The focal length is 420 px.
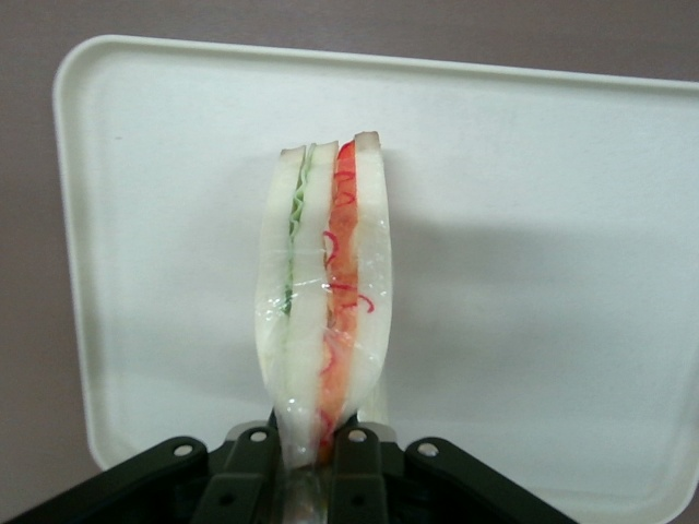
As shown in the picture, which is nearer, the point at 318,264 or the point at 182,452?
the point at 182,452

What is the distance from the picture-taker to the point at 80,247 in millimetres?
241

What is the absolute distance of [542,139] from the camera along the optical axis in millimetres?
220

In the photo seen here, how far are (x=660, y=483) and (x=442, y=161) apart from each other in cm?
25.3

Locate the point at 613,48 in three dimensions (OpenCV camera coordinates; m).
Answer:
(0.129, -0.108, 0.208)

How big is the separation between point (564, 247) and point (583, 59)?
9.6 cm

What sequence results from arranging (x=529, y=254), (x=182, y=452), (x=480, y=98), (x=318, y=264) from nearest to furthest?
(x=182, y=452)
(x=318, y=264)
(x=480, y=98)
(x=529, y=254)

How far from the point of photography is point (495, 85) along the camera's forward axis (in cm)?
21.4

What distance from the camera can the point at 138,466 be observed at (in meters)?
0.103

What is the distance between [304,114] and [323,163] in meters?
0.056

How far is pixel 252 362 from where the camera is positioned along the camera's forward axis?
259 mm

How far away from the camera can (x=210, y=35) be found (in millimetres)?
213

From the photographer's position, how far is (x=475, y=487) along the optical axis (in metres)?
0.095

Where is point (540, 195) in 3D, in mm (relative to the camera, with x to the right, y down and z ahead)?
(101, -39, 227)

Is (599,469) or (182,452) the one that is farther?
(599,469)

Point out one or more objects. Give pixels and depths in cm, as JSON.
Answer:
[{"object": "sandwich", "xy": [324, 284], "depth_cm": 14.6}, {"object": "tray", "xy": [524, 218], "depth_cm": 23.1}]

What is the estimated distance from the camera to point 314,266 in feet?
0.494

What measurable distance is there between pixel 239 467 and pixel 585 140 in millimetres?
222
